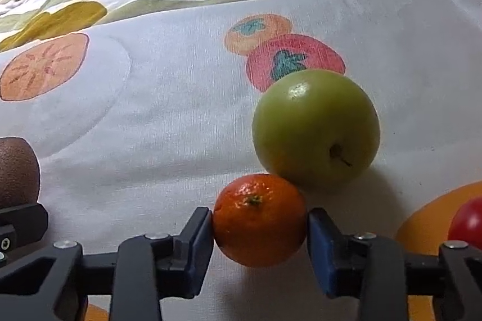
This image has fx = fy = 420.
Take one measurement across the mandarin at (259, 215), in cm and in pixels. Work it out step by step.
True size ≈ 3.2 cm
Endpoints: (259, 173), (259, 267)
Size in pixels = 267 - 173 = 94 px
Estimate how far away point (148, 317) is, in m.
0.064
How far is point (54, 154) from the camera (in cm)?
22.7
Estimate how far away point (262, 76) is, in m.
0.251
